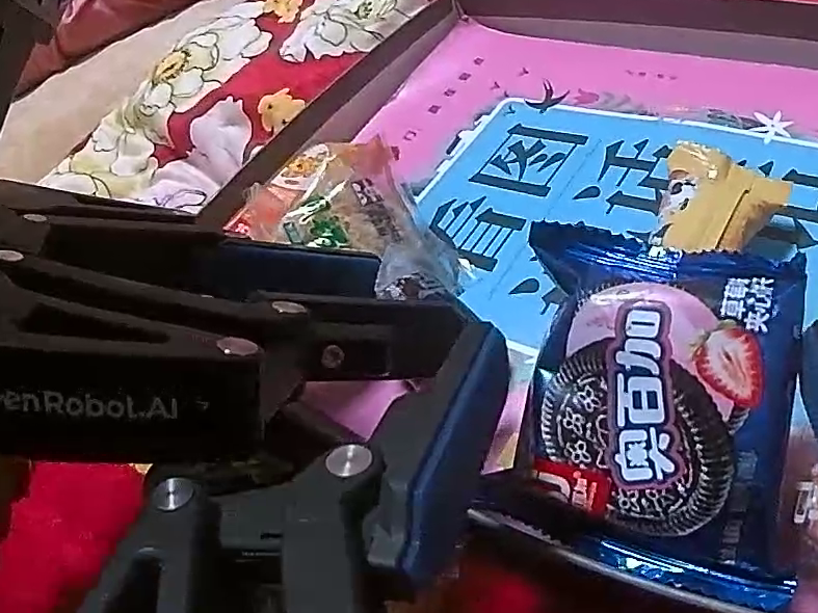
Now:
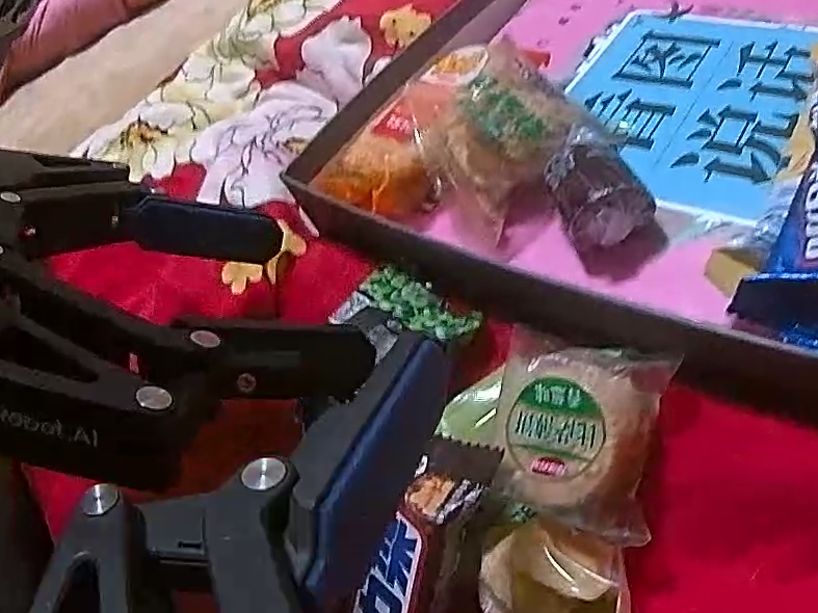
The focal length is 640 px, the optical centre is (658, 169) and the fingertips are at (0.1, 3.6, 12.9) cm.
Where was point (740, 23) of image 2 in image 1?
[614, 115]
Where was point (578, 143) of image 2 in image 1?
[392, 271]
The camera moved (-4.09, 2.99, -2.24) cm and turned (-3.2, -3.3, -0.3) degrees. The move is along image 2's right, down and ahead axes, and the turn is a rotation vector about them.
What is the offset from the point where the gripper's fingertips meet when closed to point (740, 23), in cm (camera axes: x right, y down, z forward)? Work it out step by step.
Match in image 1: (614, 115)
Lens distortion: small
Corrected for the turn = (614, 115) rotated by (3.2, 3.3, 0.3) degrees = (651, 79)
Parallax in x = 651 − 740 = -89 px
Pixels from centre = 651 − 658 = -7 px
Depth = (focal length × move right − pixels from centre × move ahead) / parallax = (640 × (-4.09) − (-7) × (-2.24)) / (-89) = (-2617.6 − 15.68) / (-89) = -2633.28 / (-89) = 29.6 cm
Right of the camera ≈ 3.9 cm
Down from the camera ≈ -6.9 cm
From the fingertips = (right, down, depth) − fingertips = (3.9, -6.9, 29.6) − (0.1, 3.6, 12.9) = (3.8, -10.5, 16.7) cm
Would the fingertips close on that exact spot? no
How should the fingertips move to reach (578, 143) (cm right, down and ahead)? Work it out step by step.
Match in image 1: (392, 271)
Lens distortion: too large to triangulate
Depth ≈ 20.5 cm
Right of the camera = (x − centre x) × depth / focal length = (578 − 658) × 20.5 / 640 = -2.6 cm
Down from the camera = (y − centre y) × depth / focal length = (143 − 169) × 20.5 / 640 = -0.8 cm
From the fingertips = (right, down, depth) − fingertips = (-2.6, -0.8, 20.5) − (0.1, 3.6, 12.9) = (-2.7, -4.4, 7.6) cm
Would the fingertips close on that exact spot? no
